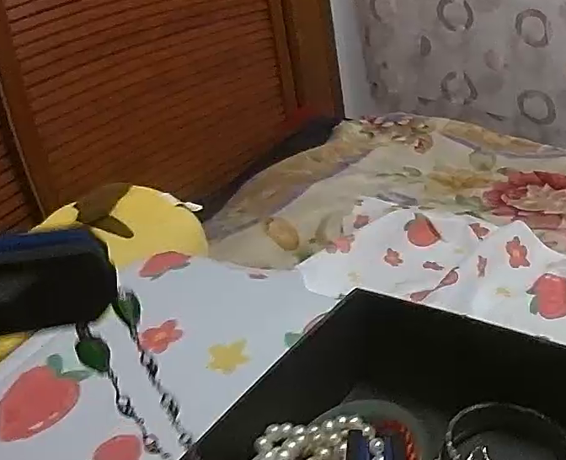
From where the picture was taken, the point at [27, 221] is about 0.912 meters away.
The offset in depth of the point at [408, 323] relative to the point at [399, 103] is -2.025 meters.
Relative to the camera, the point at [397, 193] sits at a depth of 1.089 meters.
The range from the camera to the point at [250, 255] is 0.900 meters.
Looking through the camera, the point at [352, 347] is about 0.257 meters away.
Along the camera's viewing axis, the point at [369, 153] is 1.254 meters out.
